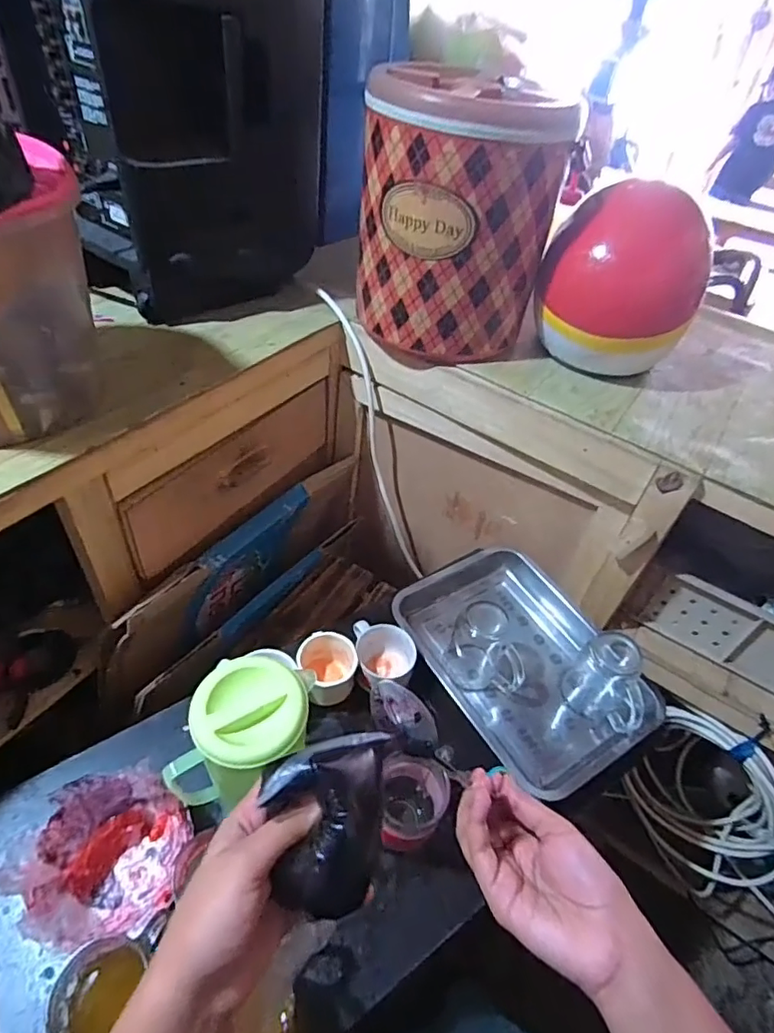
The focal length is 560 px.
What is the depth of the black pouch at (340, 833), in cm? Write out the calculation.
Opposite edges: (343, 735), (316, 920)
Real size: about 10.3 cm
Size in the image = sqrt((343 - 316)^2 + (920 - 735)^2) = 187 px
Distance from the camera = focal length * real size / size in the image = 560 * 10.3 / 187 = 30.8 cm
